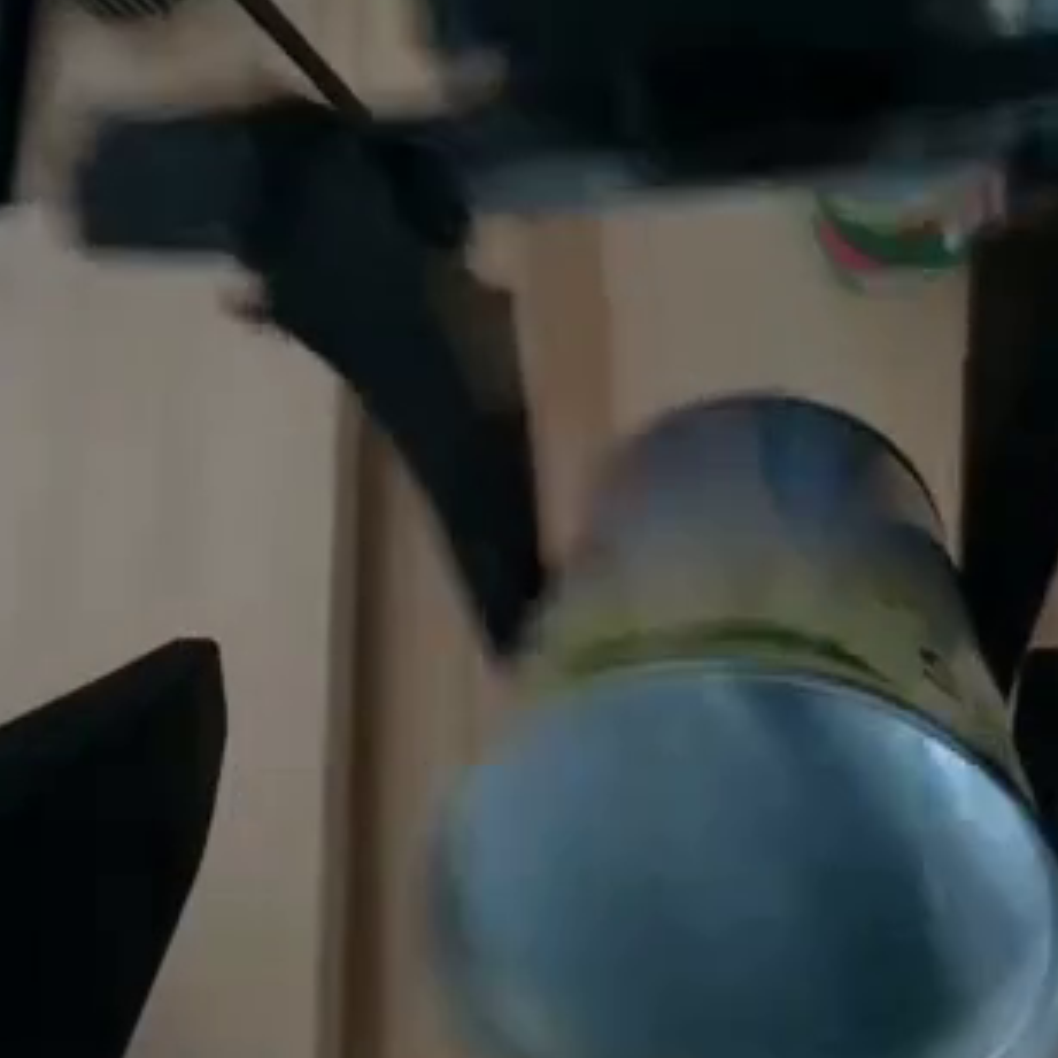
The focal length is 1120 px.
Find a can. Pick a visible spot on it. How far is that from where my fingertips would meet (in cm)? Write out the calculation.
Where the fingertips would meet: at (647, 709), depth ~ 11.0 cm
Can: at (756, 914), depth ~ 9.6 cm
Ahead = object depth - fingertip depth = 9.6 - 11.0 = -1.4 cm
Right of the fingertips ~ 0.8 cm
Down from the fingertips ~ 1.6 cm
Straight-line distance = sqrt(ahead**2 + right**2 + down**2) = sqrt((-1.4)**2 + 0.8**2 + 1.6**2) = 2.3 cm
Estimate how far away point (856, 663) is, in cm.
9.9
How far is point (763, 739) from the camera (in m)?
0.099
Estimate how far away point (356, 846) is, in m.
0.341
